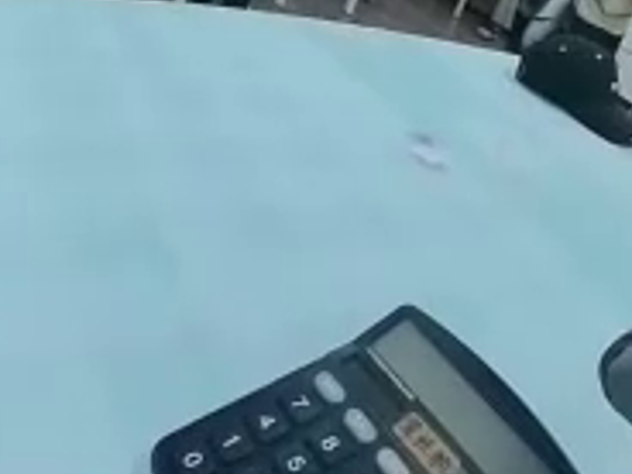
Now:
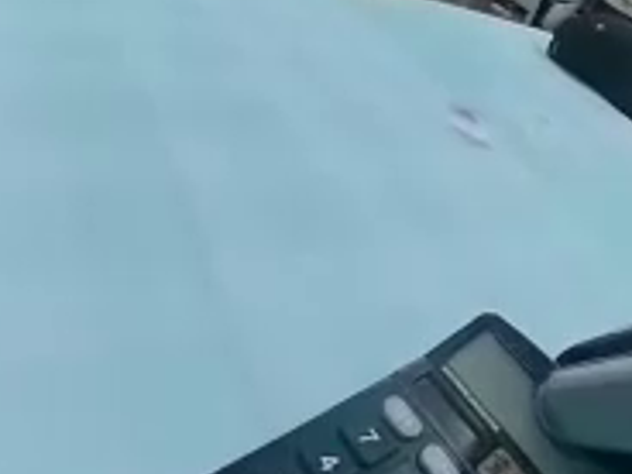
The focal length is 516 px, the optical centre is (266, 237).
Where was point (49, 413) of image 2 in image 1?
[49, 395]
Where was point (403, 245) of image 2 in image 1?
[353, 258]
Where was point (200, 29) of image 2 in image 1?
[179, 76]
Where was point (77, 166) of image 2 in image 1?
[71, 201]
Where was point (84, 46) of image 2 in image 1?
[75, 97]
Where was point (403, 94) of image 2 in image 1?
[365, 125]
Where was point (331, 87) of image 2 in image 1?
[297, 123]
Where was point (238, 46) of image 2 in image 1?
[213, 90]
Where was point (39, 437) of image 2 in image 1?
[41, 413]
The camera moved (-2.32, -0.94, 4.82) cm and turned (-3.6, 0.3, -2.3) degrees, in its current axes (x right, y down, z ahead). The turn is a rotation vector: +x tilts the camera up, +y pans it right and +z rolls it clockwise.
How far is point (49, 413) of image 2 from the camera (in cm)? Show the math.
Match in image 1: (49, 395)
Lens distortion: too large to triangulate
Depth ≈ 16.7 cm
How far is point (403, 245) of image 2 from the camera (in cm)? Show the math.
Match in image 1: (353, 258)
Lens distortion: small
With the camera's turn undone = (353, 258) rotated by (3.6, -0.3, 2.3) degrees = (350, 229)
Parallax in x = 350 - 403 = -53 px
Pixels from centre = 350 - 266 = 84 px
Depth = (focal length · move right - pixels from centre · move ahead) / parallax = (516 · (-2.32) - 84 · 4.82) / (-53) = (-1197.12 - 404.88) / (-53) = -1602 / (-53) = 30.2 cm
